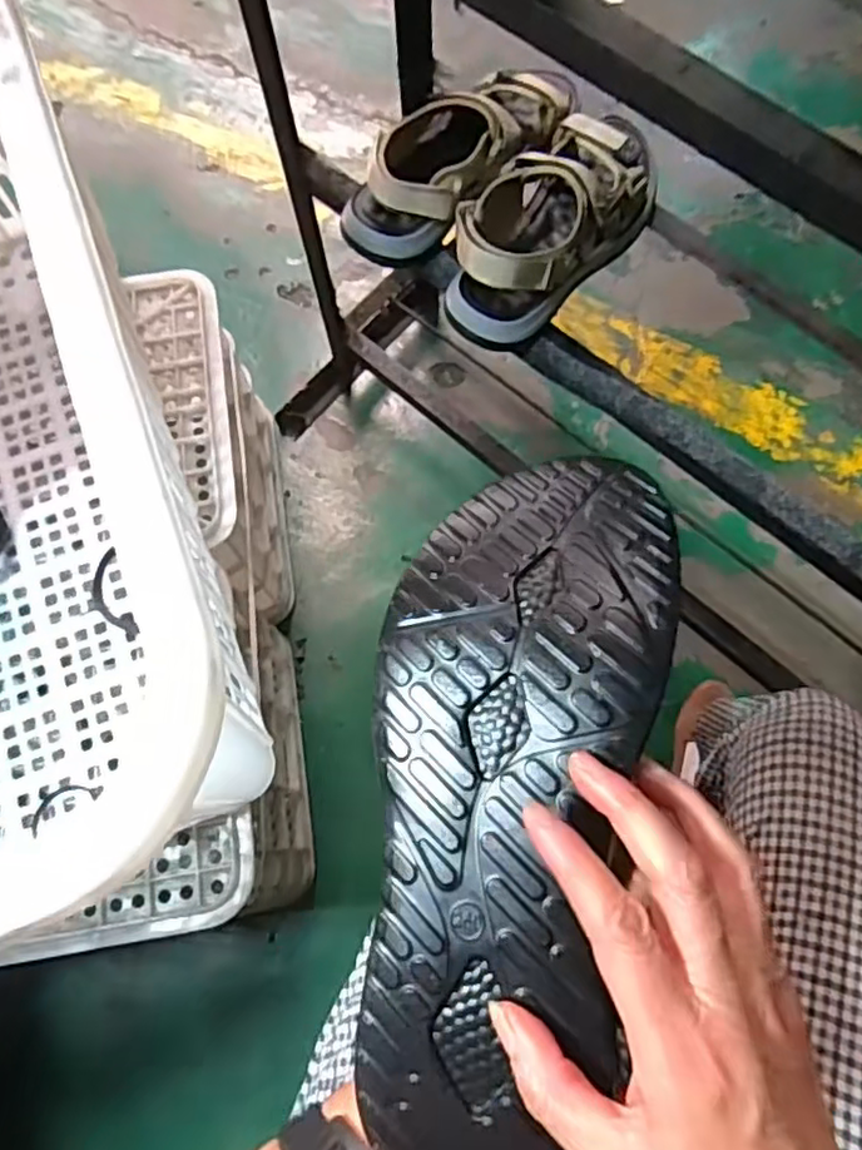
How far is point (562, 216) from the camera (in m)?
0.63
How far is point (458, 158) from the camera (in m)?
0.64
